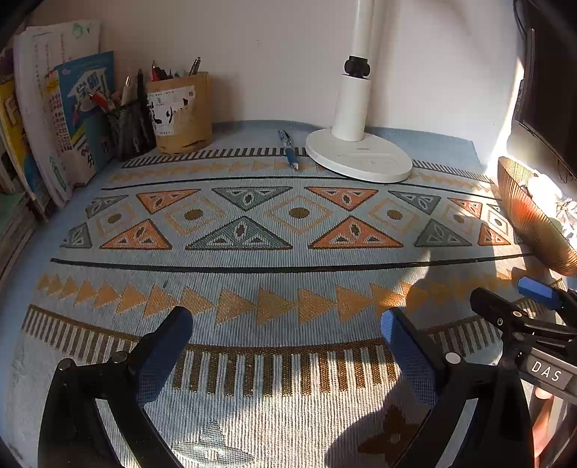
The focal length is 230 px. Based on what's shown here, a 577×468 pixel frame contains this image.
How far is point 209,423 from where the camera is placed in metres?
0.09

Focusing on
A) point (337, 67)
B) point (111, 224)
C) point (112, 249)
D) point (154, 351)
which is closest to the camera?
point (154, 351)

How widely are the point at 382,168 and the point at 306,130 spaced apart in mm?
167

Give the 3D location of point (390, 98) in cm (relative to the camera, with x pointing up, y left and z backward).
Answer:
(24.7, -18.6, -33.5)

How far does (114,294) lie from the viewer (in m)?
0.14

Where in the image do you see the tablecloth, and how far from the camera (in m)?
(250,269), 0.164 m

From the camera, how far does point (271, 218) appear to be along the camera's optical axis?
8.11 inches

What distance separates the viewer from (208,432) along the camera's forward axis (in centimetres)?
8.2

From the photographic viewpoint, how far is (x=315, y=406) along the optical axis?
98mm

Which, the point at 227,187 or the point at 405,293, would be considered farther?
the point at 227,187

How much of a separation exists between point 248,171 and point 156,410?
0.25 m

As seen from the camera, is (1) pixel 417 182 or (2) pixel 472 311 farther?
(1) pixel 417 182

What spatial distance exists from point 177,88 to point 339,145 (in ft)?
0.78

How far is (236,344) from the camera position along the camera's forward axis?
0.404ft

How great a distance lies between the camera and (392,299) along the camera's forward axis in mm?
149

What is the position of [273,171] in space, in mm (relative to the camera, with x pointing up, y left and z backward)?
(75, 18, -267)

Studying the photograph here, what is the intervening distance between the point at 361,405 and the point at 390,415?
0.02 meters

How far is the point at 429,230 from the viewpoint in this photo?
20.6 cm
